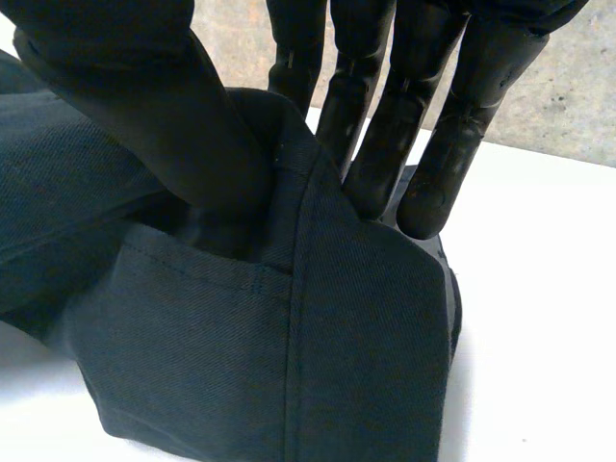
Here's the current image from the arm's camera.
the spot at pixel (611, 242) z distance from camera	14in
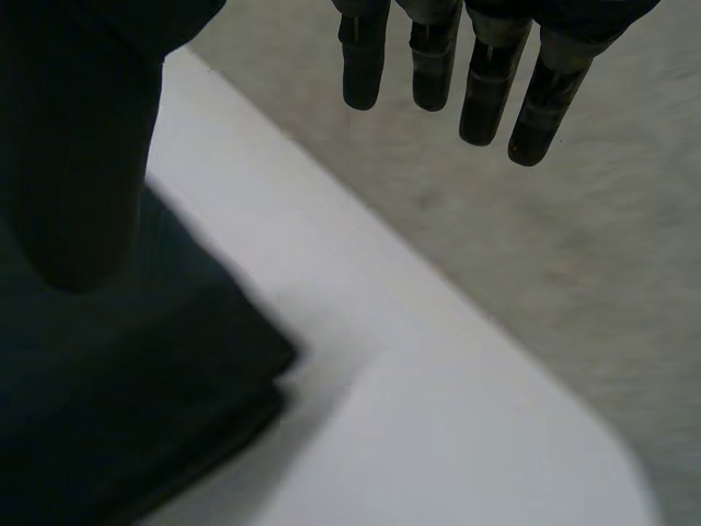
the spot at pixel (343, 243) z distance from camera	21in
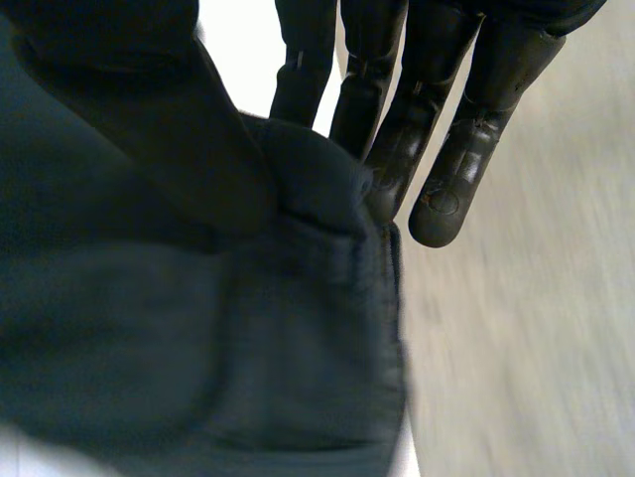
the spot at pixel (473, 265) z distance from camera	23in
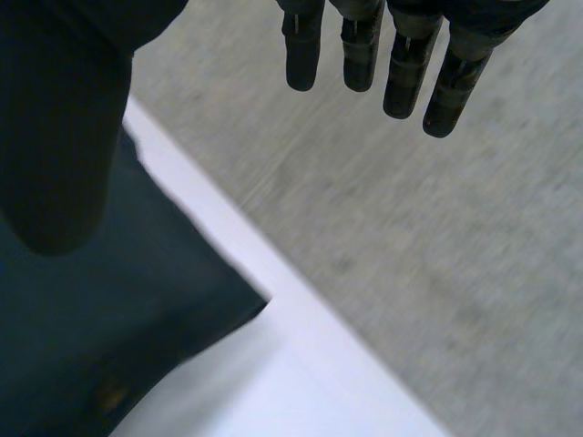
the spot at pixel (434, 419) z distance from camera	22in
